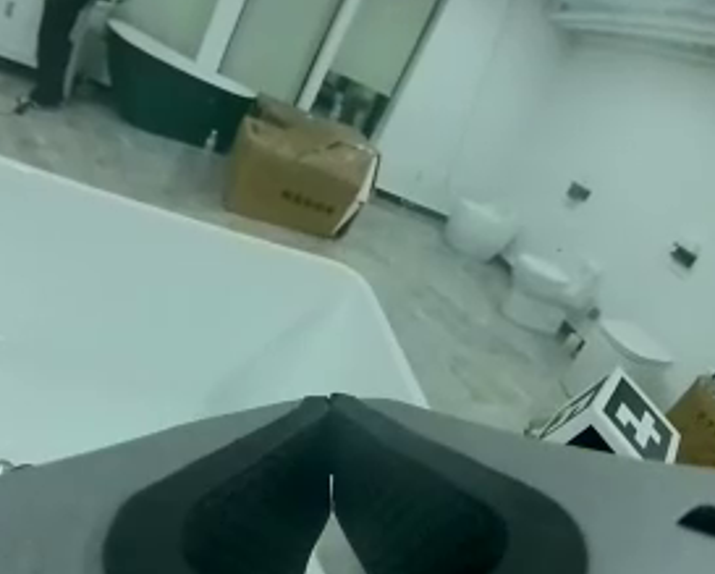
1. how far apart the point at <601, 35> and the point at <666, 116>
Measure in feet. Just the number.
3.9
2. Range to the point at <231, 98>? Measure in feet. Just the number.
8.1
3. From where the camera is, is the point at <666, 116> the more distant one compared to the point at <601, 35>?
No
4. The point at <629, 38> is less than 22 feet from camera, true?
Yes
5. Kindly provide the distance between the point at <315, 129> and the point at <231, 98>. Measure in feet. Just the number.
2.5
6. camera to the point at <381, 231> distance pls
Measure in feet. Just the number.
9.9
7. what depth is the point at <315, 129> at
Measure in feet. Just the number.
7.5
